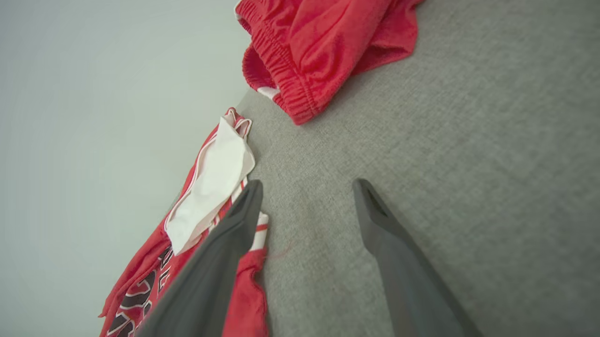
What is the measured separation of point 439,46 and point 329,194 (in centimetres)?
8.7

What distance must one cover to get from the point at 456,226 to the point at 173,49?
0.523 meters

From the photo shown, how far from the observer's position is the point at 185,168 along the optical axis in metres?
0.582

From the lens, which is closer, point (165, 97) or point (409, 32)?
point (409, 32)

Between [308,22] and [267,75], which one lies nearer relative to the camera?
[308,22]

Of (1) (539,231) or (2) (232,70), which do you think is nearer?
(1) (539,231)

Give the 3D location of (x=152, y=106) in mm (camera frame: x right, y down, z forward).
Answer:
(-307, -127, 480)

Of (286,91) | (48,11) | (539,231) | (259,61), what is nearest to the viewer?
(539,231)

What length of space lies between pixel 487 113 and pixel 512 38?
1.30 inches

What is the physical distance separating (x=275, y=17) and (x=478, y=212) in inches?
5.83

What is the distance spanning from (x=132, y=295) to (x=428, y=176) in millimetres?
323

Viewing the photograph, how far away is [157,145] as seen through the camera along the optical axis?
53.1 centimetres

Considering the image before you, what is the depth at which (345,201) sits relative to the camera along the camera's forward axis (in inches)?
4.35

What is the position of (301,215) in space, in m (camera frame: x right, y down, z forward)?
(0.002, 0.027, 0.127)

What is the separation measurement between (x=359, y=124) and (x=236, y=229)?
0.267 ft

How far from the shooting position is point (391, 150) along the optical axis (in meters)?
0.104

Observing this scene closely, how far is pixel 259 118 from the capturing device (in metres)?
0.212

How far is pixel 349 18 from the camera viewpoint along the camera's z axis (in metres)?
0.107

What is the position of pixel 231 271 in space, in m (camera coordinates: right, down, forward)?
(-0.021, 0.032, 0.071)

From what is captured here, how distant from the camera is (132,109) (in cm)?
47.3

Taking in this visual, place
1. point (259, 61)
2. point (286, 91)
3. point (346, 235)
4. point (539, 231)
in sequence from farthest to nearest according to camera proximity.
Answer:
point (259, 61), point (286, 91), point (346, 235), point (539, 231)

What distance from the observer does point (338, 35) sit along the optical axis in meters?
0.111

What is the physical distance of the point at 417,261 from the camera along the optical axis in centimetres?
6.5
